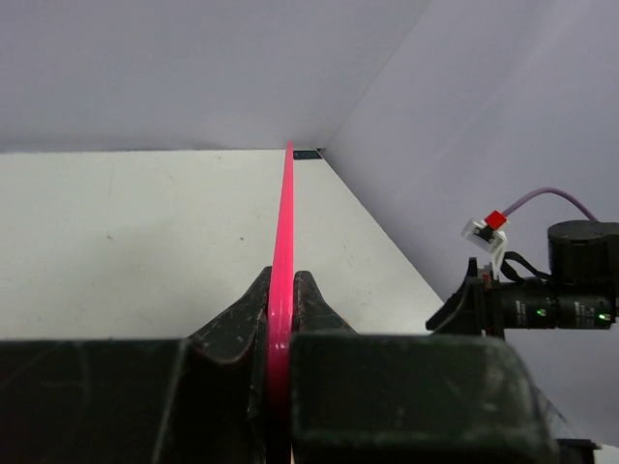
### Pixel (354, 263) from pixel (190, 86), distance? (in cm) Leave out the unit.
44.1

### How far back from the lens is pixel (354, 263)? (in cm) Leave out the unit.
76.5

### Estimate the distance between the camera and pixel (544, 85). (in cm) Leave out the unit.
69.3

### In terms of distance to the camera, which is greater: pixel (324, 209) or pixel (142, 139)?
pixel (324, 209)

### Distance of pixel (280, 326) from the lens? (in cm) Leave out the unit.
9.9

### Pixel (228, 176) is it farther from camera than pixel (190, 86)? Reply YES or NO.
YES

